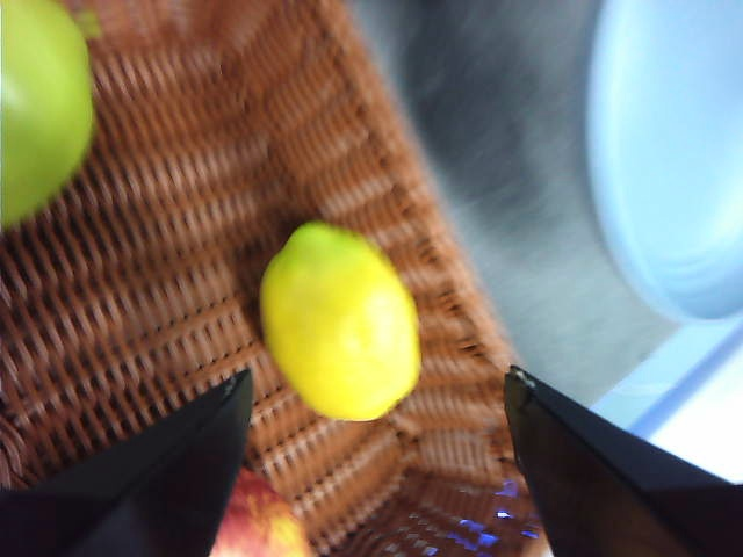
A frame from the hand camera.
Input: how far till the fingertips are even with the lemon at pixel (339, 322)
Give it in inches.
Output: Something like 2.0 inches.
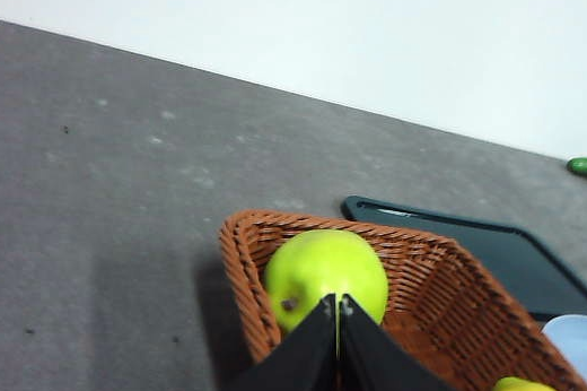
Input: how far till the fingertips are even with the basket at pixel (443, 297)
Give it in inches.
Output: Something like 8.5 inches.
